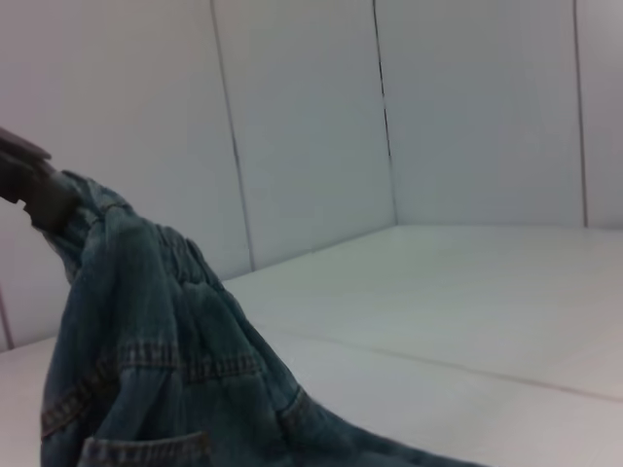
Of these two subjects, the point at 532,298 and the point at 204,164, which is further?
the point at 204,164

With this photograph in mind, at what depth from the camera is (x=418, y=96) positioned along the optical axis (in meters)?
1.171

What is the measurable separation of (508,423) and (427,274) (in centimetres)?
43.8

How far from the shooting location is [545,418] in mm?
403

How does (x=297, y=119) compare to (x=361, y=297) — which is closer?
(x=361, y=297)

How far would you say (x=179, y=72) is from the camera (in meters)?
0.902

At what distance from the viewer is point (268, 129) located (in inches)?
40.26

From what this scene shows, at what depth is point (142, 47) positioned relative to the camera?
858 mm

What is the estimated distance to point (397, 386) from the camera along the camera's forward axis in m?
0.484

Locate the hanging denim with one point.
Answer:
[147,370]

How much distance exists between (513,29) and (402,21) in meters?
0.233

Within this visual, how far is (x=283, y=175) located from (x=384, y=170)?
0.273 meters

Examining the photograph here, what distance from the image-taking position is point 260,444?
368 millimetres

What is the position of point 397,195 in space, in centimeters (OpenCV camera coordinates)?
(17.1, -8.5, 125.2)

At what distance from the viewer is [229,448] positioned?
360 millimetres

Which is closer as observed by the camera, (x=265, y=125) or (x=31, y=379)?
(x=31, y=379)

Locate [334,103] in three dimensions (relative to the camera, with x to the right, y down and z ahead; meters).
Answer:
(0.033, -0.252, 1.132)

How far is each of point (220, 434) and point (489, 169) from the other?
86.2 cm
